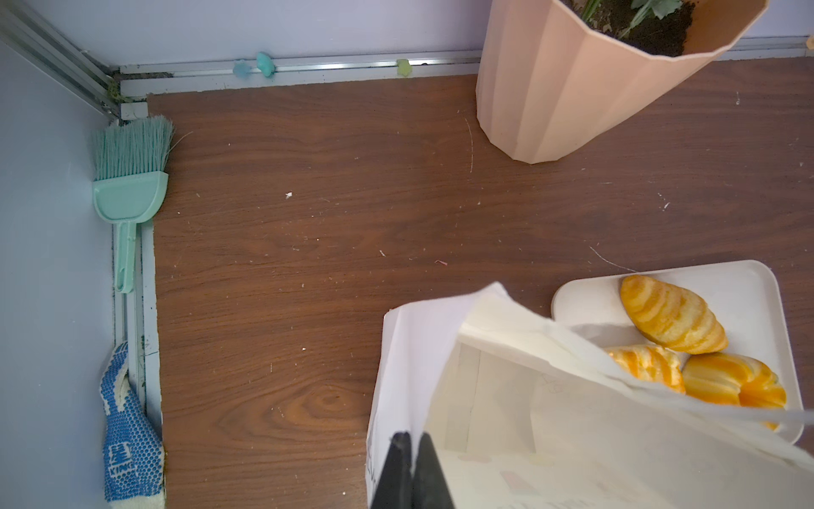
In the wrist camera view, aligning the jaws with the peach flowerpot @ (564, 82) takes a move of 0.129m right and 0.111m up.
The left/right displacement of the bread @ (671, 315) relative to the tool tip is 0.287m right.
By my estimate, the peach flowerpot @ (564, 82) is 0.233m from the camera.
